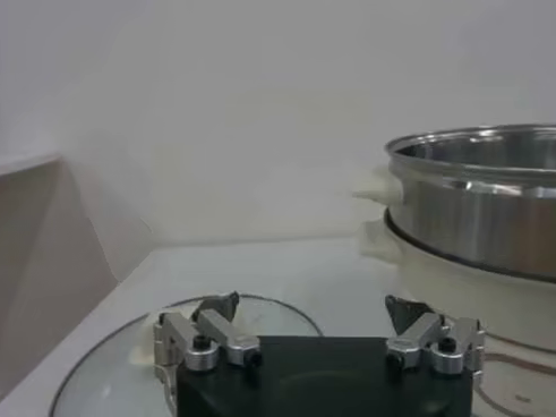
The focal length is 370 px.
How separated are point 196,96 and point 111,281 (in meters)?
0.438

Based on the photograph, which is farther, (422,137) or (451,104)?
(451,104)

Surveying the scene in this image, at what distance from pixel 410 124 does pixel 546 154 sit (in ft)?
0.848

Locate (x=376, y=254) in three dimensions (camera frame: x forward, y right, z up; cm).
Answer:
(35.0, 9.4, -4.4)

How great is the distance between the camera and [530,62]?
0.609 m

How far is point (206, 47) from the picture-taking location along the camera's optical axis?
2.182 ft

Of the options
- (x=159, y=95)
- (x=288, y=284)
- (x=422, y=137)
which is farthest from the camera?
(x=159, y=95)

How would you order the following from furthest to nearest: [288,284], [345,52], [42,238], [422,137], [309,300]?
[42,238] > [345,52] > [288,284] > [309,300] > [422,137]

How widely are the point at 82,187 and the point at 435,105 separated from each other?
27.28 inches

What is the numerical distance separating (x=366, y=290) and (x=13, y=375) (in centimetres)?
90.9

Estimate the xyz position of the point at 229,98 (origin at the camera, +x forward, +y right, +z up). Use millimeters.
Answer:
(682, -87, 198)

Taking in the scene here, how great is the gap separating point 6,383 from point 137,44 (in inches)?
34.09

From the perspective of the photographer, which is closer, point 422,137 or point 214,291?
point 422,137

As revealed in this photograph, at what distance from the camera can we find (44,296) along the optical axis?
85.2 centimetres

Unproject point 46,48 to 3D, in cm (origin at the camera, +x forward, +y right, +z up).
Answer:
(70.1, -41.9, 29.0)

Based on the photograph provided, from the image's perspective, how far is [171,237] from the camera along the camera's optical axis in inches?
30.26

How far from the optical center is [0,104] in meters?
0.741

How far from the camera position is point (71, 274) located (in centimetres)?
82.7

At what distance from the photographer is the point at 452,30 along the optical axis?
2.001 ft

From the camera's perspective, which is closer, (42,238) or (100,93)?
(100,93)

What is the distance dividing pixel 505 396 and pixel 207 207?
1.905 ft

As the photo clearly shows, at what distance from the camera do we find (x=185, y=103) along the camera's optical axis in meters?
0.695

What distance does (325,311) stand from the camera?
494 mm
